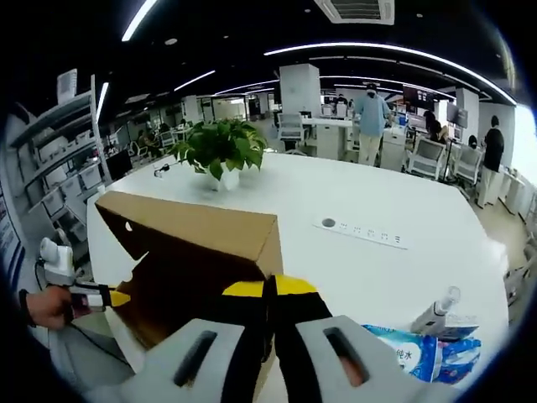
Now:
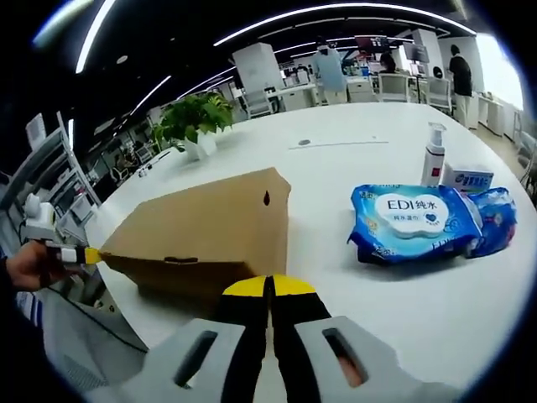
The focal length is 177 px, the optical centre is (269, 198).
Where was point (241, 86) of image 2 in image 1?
[279, 101]
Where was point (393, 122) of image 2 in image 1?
[420, 215]
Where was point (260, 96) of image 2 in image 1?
[295, 120]
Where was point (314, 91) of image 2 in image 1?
[349, 130]
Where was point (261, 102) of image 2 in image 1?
[295, 126]
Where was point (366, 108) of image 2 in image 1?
[398, 184]
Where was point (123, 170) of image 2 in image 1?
[143, 147]
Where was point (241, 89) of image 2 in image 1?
[278, 104]
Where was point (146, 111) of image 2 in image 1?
[182, 96]
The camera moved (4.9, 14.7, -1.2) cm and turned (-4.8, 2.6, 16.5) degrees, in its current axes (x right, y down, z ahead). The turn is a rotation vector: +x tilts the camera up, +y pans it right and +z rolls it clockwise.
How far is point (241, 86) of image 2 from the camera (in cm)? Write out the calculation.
In image 1: (279, 101)
Lens distortion: too large to triangulate
Estimated depth ≈ 503.8 cm
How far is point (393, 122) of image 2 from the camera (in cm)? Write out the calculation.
In image 1: (420, 215)
Lens distortion: too large to triangulate
Estimated depth ≈ 47.7 cm
